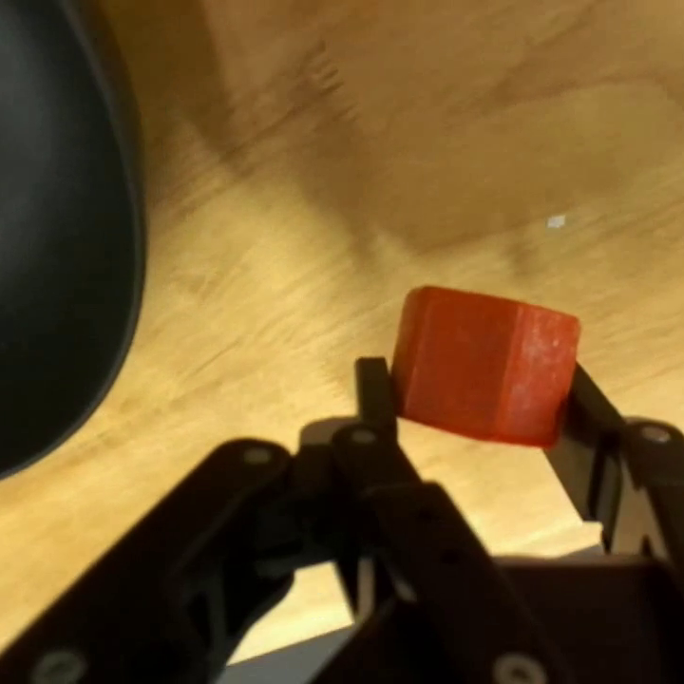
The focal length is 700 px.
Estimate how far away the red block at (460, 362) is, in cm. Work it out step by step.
Real size ~ 3.8 cm
Edges: (396, 349), (570, 385)
Apparent size = sqrt((570 - 396)**2 + (385 - 349)**2) = 178 px
Depth = focal length * real size / apparent size = 700 * 3.8 / 178 = 14.9 cm
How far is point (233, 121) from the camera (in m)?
0.19
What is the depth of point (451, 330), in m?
0.15
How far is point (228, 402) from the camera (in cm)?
24.3
